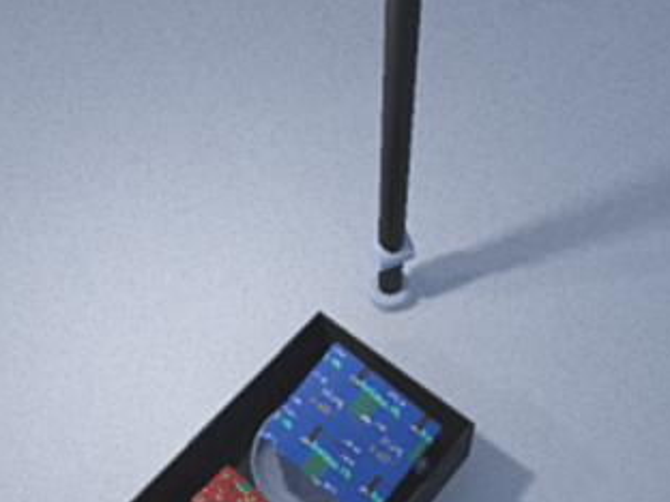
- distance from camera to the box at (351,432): 1.38 metres
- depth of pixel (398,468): 1.36 metres
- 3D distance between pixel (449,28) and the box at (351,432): 1.00 metres
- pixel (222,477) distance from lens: 1.42 metres
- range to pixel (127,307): 1.69 metres
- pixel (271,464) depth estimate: 1.46 metres
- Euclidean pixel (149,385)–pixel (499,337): 0.57 metres
